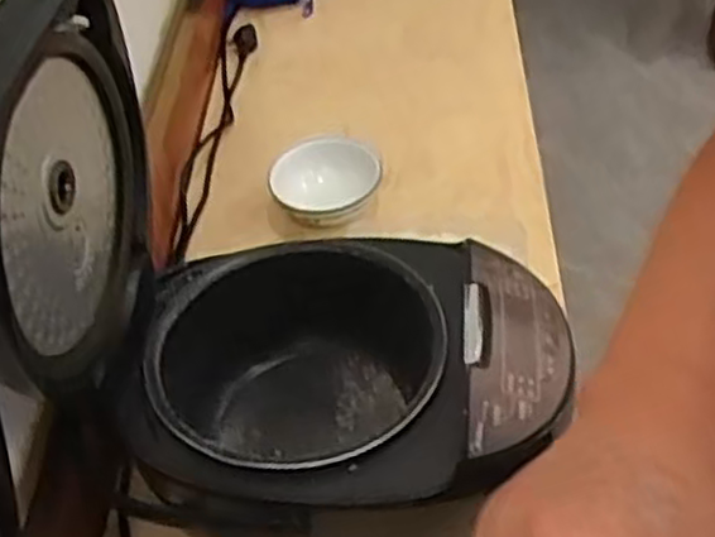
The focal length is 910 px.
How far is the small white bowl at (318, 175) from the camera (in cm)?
95.8
